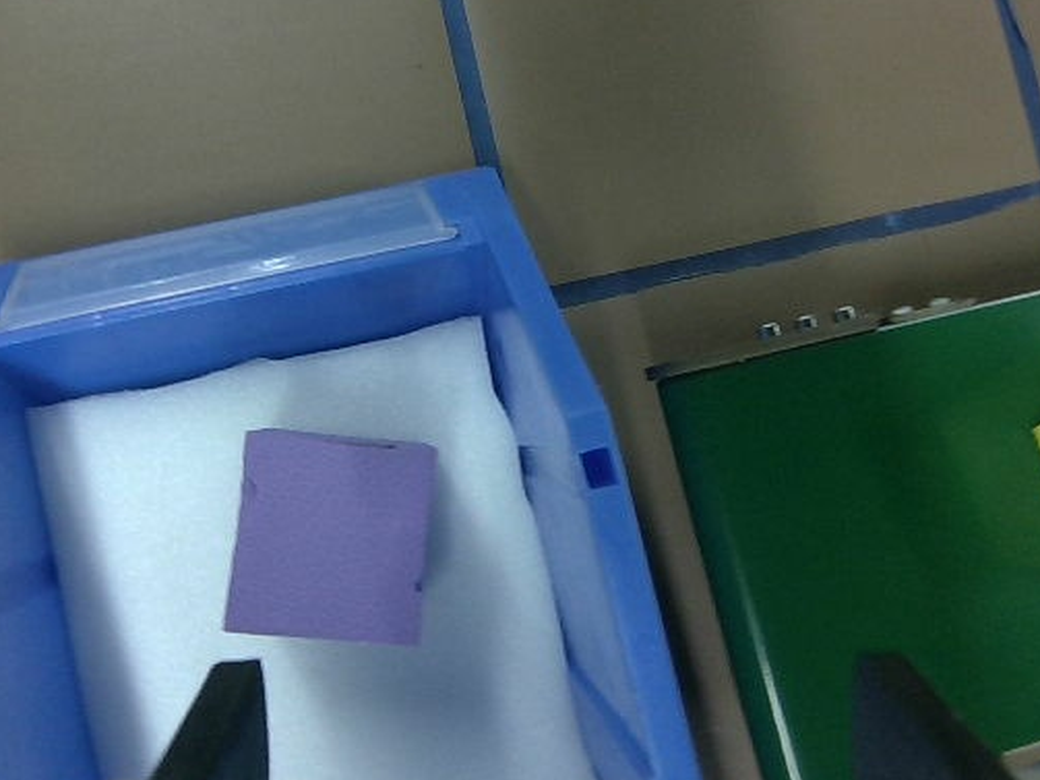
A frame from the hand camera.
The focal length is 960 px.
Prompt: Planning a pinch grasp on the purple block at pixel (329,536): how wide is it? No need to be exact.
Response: Looks like 6 centimetres.

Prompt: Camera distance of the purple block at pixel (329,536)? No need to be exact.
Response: Close to 29 centimetres.

